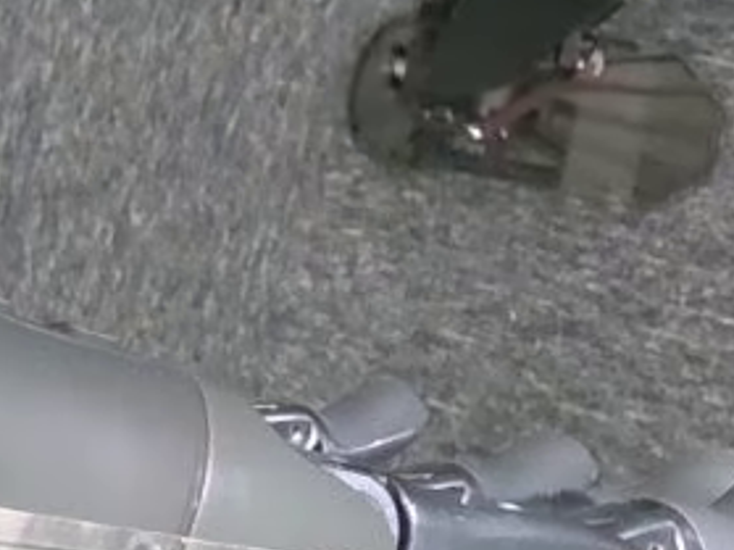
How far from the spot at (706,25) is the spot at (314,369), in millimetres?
150
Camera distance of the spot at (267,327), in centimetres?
35.7
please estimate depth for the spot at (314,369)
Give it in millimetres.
350
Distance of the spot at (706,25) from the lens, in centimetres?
32.3
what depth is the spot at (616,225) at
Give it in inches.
12.8
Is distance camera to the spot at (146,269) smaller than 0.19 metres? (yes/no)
no
